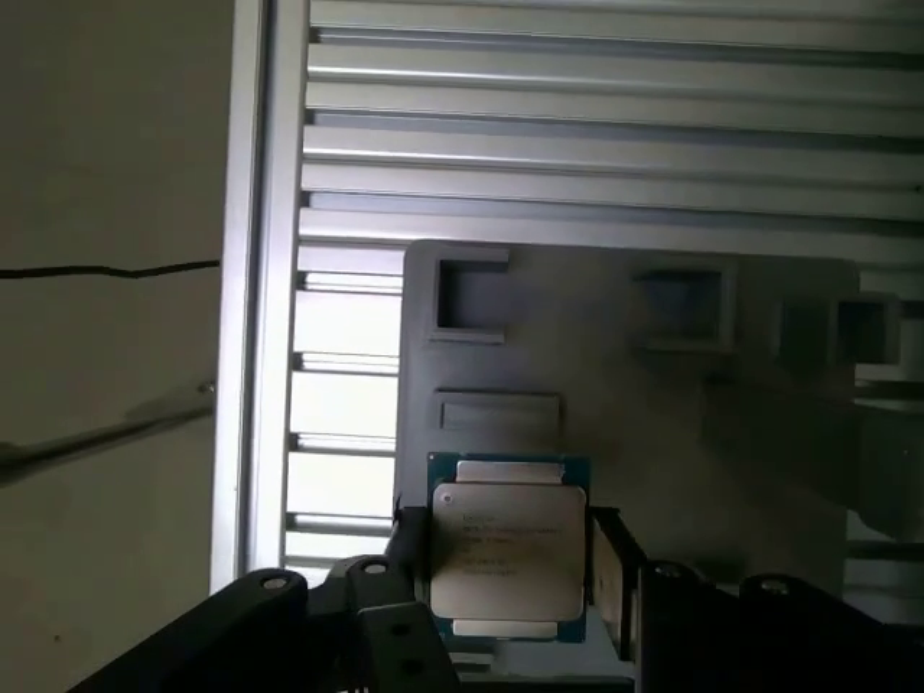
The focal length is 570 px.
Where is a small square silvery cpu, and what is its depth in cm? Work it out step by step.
Position in the image: (508, 547)
Endpoints: (504, 638), (509, 456)
Span in pixels = √((509 − 504)² + (638 − 456)²) = 182 px
Physical span ≈ 5.0 cm
Distance from the camera = focal length × physical span ÷ span in pixels = 570 × 5.0 ÷ 182 = 15.7 cm
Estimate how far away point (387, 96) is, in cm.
27.6
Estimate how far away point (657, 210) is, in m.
0.276
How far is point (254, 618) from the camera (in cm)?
9.4
